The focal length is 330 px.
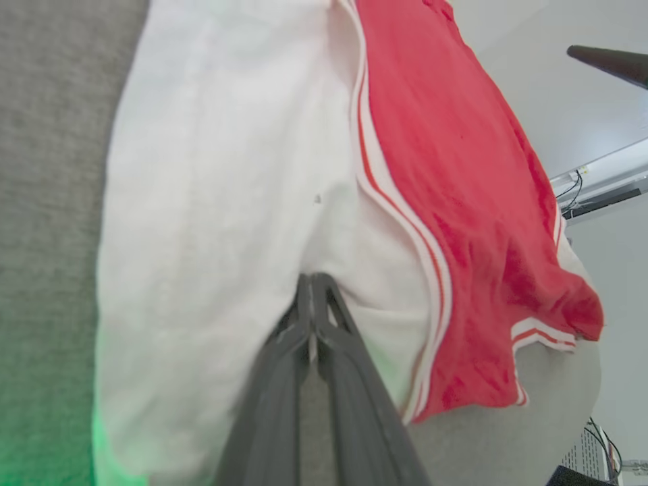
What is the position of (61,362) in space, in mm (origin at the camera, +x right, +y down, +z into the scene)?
(-50, 23, 61)

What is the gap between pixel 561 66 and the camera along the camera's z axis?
2.597ft

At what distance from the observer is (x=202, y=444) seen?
72 millimetres

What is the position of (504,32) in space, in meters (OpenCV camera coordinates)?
(0.359, -0.419, 0.655)

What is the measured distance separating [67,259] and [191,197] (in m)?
0.028

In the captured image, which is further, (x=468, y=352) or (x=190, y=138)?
(x=468, y=352)

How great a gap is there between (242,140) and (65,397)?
7.3 centimetres

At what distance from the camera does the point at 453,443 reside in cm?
14.9

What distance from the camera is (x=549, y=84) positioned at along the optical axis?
2.780 ft

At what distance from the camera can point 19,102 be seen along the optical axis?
0.204 ft

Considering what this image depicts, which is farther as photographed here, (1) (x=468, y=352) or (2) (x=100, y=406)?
(1) (x=468, y=352)

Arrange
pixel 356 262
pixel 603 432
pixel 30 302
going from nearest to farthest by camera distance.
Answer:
pixel 30 302, pixel 356 262, pixel 603 432

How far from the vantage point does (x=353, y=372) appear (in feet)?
0.230

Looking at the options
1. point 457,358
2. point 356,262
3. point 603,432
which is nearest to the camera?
point 356,262

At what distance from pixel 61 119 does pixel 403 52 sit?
181 mm

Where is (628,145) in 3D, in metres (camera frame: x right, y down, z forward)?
(1.036, -0.331, 1.126)

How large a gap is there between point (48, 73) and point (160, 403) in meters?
0.074

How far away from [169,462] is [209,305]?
0.107ft

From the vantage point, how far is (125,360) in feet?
0.216

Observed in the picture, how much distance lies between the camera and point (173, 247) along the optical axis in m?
0.074

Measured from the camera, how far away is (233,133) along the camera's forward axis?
94 millimetres

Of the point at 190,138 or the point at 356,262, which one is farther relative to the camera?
the point at 356,262
